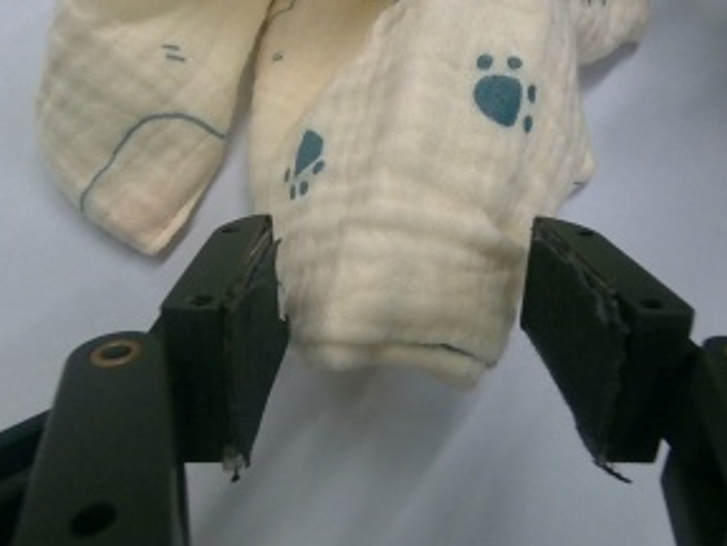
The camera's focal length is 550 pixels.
I'd like to know which is nearer the camera: pixel column 321, row 223 or pixel column 102, row 261.
Options: pixel column 102, row 261 | pixel column 321, row 223
pixel column 321, row 223
camera to pixel column 76, row 413 distance pls
Options: 2.8 centimetres | 6.1 centimetres | 1.3 centimetres | 13.5 centimetres
6.1 centimetres
Farther one, pixel column 147, row 377 or pixel column 16, row 403?
Options: pixel column 147, row 377 | pixel column 16, row 403
pixel column 16, row 403
what's the real distance pixel column 321, row 223 to pixel column 102, row 261
Options: 19.8 centimetres | 7.3 centimetres | 12.1 centimetres
7.3 centimetres
Which is more close to camera, pixel column 420, row 473 or pixel column 579, row 264?
Options: pixel column 420, row 473 | pixel column 579, row 264
pixel column 579, row 264
Could you tell me how far apart pixel column 76, row 413 and pixel column 16, row 403 really are?
Options: 39.7 centimetres | 18.1 centimetres | 8.2 centimetres | 87.3 centimetres
8.2 centimetres
